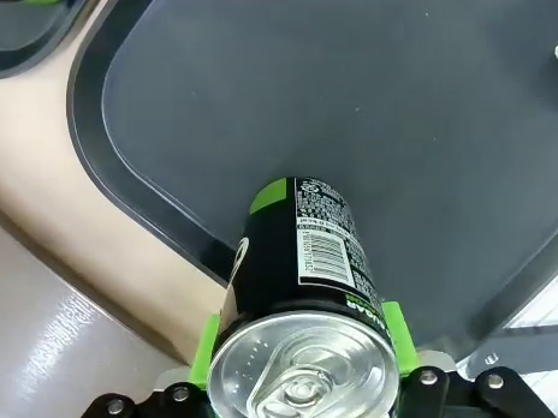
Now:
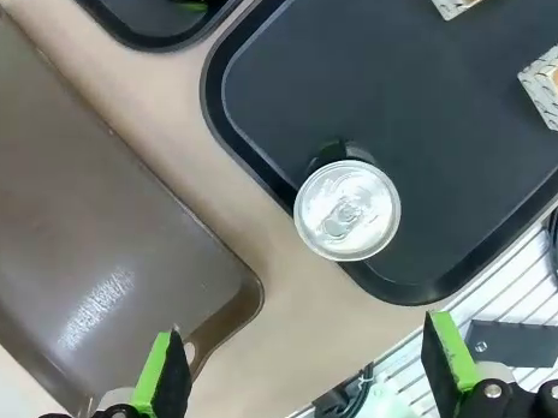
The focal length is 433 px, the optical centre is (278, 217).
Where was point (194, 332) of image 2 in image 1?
hidden
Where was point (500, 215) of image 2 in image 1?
[529, 250]
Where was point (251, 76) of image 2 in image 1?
[144, 89]
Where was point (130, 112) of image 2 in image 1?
out of view
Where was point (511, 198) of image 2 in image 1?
[544, 226]
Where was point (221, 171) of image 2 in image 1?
[127, 230]
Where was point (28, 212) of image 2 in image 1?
out of view
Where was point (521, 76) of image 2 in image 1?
out of view
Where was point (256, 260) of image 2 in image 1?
[196, 336]
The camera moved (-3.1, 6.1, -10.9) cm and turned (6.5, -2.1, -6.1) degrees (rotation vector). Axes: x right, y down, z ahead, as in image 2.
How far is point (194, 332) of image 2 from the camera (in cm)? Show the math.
In image 1: hidden, so can't triangulate
Depth ≈ 38.3 cm
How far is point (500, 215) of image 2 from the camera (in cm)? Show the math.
In image 1: (529, 250)
Lens distortion: too large to triangulate
Depth ≈ 32.2 cm
